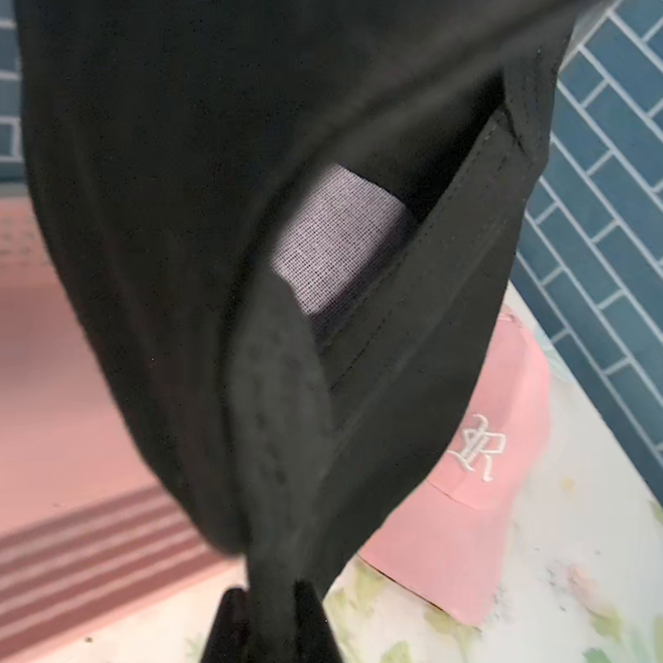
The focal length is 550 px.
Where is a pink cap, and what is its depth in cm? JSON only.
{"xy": [437, 547], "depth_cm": 43.3}
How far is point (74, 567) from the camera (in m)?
0.335
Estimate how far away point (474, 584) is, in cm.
43.4
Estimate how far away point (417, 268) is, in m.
0.165
